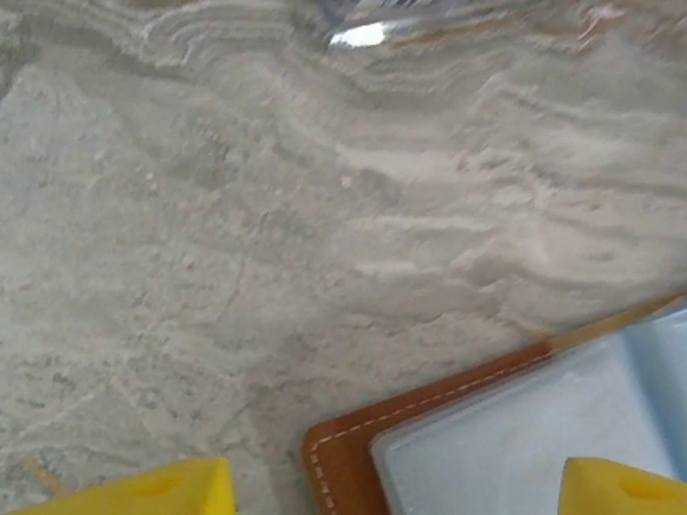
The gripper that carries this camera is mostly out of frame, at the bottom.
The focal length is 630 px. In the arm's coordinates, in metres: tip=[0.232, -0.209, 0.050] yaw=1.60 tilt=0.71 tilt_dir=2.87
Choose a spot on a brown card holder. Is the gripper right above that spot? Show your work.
Brown card holder: pixel (335, 448)
Spot straight below the gripper: (357, 470)
Gap right in the image: about -0.004 m
Gap up in the image: about 0.004 m
Image right, in the arm's axes = (cos(yaw), sin(yaw)) = (cos(1.60), sin(1.60)) = (-0.029, 1.000)
Image up, in the arm's axes = (-sin(yaw), cos(yaw)) = (-1.000, -0.029)
Move = gap right * image right + gap up * image up = -0.004 * (-0.029, 1.000) + 0.004 * (-1.000, -0.029) = (-0.004, -0.004) m
Goal = tip + move = (0.232, -0.209) + (-0.004, -0.004) = (0.228, -0.213) m
Length of the move = sqrt((-0.004)^2 + (-0.004)^2) = 0.006 m
Lined up (within 0.02 m)? 0.006 < 0.02, so yes
